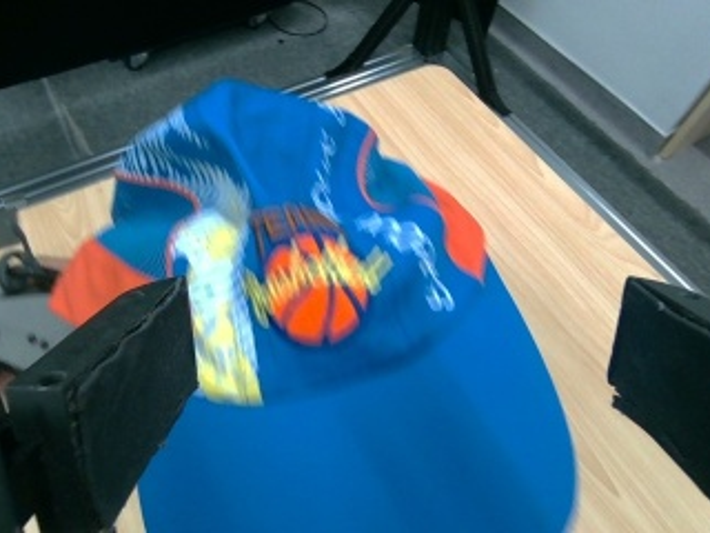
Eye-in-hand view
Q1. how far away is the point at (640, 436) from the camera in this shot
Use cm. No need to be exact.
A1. About 39 centimetres.

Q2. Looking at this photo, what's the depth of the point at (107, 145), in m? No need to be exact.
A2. It's roughly 1.34 metres from the lens.

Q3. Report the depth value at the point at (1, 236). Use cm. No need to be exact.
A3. Roughly 46 centimetres.

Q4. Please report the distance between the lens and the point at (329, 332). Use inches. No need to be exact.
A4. I'd say 6 inches.

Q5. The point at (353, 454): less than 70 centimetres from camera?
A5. yep

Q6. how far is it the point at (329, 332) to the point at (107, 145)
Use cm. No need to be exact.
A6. I'd say 142 centimetres.

